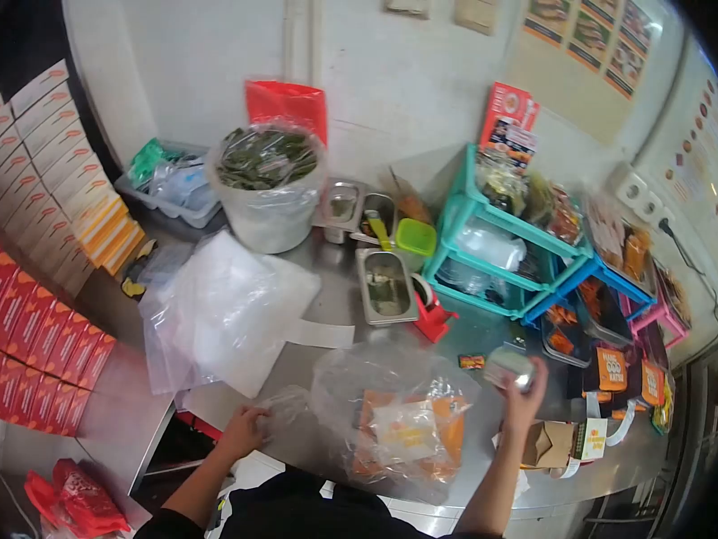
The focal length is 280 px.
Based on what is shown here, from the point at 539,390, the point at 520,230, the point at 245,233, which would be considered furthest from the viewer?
the point at 245,233

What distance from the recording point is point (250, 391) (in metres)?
0.49

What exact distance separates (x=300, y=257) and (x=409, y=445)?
544 mm

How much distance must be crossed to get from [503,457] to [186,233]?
3.181ft

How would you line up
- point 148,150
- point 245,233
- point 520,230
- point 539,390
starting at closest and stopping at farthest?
point 539,390, point 520,230, point 245,233, point 148,150

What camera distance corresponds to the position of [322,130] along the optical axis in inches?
22.57

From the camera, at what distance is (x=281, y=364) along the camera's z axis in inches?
21.41

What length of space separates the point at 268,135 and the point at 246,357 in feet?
1.68

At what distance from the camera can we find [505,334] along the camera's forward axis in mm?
661

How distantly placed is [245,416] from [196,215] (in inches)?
20.87

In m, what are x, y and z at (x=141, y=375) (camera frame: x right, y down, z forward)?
(-0.513, 0.260, 0.472)

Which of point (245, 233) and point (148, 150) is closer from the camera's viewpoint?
point (245, 233)

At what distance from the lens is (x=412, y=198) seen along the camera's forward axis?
25.68 inches

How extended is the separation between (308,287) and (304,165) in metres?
0.28

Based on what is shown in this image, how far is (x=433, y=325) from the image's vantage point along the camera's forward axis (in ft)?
1.95

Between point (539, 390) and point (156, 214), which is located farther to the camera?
point (156, 214)

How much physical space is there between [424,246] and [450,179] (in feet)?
0.56

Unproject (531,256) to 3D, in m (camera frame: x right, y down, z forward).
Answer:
(0.414, -0.028, 0.565)

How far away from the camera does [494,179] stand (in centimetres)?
44.2

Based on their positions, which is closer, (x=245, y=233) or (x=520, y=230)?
(x=520, y=230)

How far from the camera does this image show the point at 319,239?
744 mm

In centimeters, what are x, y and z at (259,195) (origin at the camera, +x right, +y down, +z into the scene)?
(-18.0, -13.6, 46.7)

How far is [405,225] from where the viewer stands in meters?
0.65
